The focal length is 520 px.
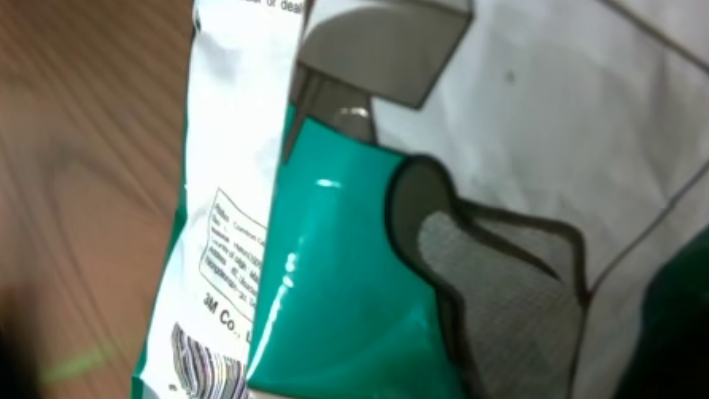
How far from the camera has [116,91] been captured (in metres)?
0.166

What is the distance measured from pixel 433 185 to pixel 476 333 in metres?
0.019

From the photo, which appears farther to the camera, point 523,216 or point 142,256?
point 142,256

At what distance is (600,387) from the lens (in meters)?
0.067

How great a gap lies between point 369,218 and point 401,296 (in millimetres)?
11

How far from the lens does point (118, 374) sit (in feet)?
0.668

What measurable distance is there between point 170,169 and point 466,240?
109 millimetres

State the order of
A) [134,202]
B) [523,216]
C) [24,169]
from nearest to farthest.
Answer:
[523,216] → [134,202] → [24,169]

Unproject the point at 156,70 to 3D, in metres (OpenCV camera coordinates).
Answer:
(-0.056, -0.037, 0.146)

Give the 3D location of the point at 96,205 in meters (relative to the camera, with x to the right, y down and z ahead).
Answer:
(-0.096, 0.002, 0.192)

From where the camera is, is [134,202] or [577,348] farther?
[134,202]

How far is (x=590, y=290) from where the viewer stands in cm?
6.4

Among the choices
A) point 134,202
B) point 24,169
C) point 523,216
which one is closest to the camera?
point 523,216

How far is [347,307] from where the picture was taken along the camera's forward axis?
68 millimetres

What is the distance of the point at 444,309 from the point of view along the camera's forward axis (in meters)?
0.066

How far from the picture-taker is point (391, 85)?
65mm

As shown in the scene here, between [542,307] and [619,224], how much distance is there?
1.4 cm

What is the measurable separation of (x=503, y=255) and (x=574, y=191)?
11 mm

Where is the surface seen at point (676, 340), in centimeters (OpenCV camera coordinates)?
(4.2, 1.8, 6.7)

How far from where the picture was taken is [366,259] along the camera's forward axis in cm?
6.7

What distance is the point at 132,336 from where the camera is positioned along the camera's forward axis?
0.188 meters

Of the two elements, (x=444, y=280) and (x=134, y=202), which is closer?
(x=444, y=280)
